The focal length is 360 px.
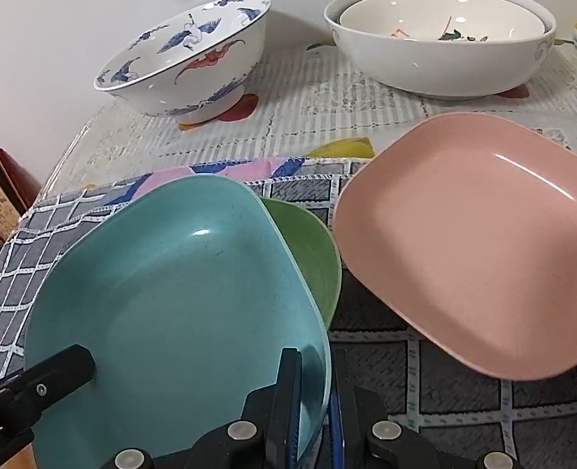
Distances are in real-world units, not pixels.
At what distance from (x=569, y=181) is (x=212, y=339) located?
20.3 centimetres

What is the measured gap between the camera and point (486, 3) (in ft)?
0.867

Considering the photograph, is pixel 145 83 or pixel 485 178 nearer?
pixel 485 178

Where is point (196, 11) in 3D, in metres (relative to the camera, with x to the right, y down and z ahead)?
(-0.108, -0.255, 0.346)

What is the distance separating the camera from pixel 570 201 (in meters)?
0.156

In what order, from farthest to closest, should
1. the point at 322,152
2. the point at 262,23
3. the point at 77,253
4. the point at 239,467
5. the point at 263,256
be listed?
the point at 262,23 → the point at 322,152 → the point at 77,253 → the point at 263,256 → the point at 239,467

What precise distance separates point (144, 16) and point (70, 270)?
355 mm

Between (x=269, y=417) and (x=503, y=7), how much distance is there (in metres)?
0.376

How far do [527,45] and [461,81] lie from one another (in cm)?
5.6

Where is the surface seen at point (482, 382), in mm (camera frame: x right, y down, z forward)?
(83, 62, 129)

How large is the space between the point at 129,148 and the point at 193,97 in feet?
0.354

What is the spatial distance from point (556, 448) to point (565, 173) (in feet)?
0.478

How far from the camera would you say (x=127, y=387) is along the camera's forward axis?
14.2cm

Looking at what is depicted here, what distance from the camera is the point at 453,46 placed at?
0.184m

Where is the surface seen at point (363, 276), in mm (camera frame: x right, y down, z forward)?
(31, 18, 149)

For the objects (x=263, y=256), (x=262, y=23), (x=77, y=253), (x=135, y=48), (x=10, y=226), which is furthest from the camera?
(x=10, y=226)

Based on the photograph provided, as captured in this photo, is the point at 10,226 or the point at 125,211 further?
the point at 10,226

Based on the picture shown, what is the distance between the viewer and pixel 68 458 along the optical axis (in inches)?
4.43

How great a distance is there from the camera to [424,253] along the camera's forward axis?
0.564 feet

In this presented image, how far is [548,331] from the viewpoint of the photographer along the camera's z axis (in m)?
0.123

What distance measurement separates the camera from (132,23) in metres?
0.370

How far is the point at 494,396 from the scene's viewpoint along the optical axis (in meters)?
0.125
